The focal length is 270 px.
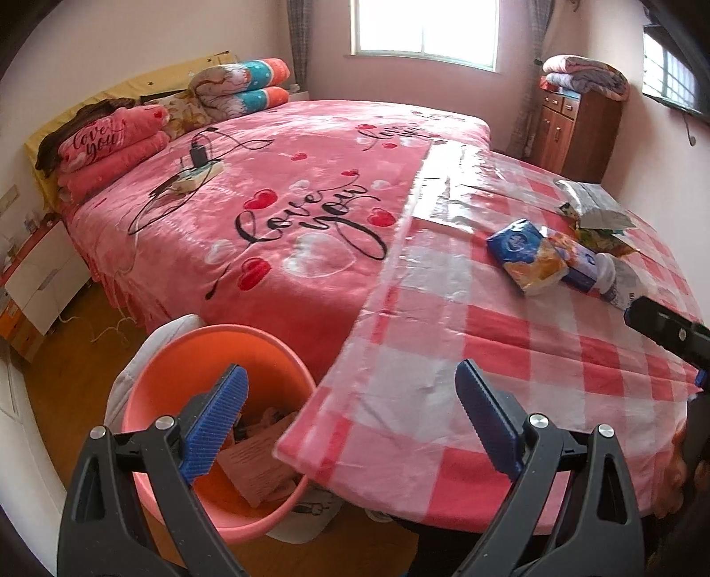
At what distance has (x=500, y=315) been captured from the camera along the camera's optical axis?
0.189 m

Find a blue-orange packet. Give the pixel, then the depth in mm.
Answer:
(528, 258), 202 mm

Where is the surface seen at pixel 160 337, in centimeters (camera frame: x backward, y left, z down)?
(-29.6, 25.5, 6.4)

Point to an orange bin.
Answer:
[178,355]

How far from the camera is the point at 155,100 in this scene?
40.28 inches

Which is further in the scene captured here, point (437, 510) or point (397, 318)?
point (397, 318)

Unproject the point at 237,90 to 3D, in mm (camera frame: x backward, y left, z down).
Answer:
(-1273, 719, -1263)

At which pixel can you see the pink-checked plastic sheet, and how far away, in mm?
(510, 355), 166 mm

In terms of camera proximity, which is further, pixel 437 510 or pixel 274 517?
pixel 274 517

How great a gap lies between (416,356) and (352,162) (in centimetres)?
60.0

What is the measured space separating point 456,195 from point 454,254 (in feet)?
0.398

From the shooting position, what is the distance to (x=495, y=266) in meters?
0.226

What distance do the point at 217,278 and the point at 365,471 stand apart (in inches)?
13.36

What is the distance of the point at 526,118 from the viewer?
1659 millimetres

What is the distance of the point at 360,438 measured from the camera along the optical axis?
13.7 centimetres

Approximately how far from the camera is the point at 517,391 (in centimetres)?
14.8

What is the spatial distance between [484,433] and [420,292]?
0.138 metres

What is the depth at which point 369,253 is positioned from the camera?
0.387 meters

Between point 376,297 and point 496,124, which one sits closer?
point 376,297

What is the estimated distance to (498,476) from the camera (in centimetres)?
11.3

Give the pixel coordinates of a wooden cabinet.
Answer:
(577, 129)

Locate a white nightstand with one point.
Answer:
(40, 271)
